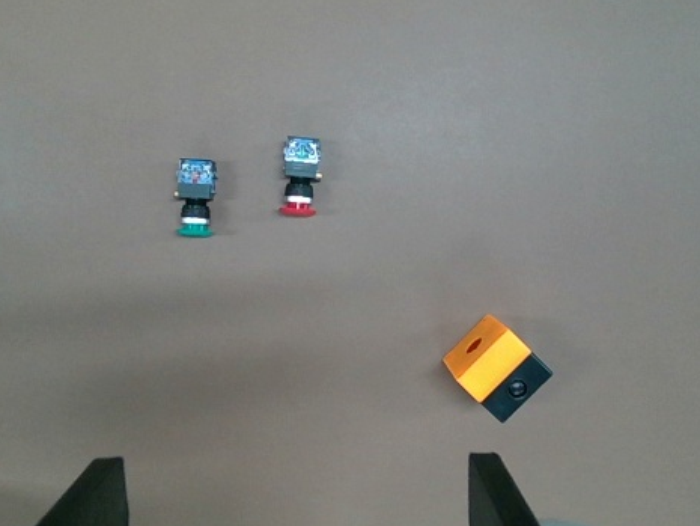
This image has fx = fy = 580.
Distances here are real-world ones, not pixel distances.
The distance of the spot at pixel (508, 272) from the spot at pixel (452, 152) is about 0.141 m.
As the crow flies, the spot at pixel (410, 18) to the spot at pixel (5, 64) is 0.421 m.
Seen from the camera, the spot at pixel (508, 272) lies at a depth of 0.630 m.
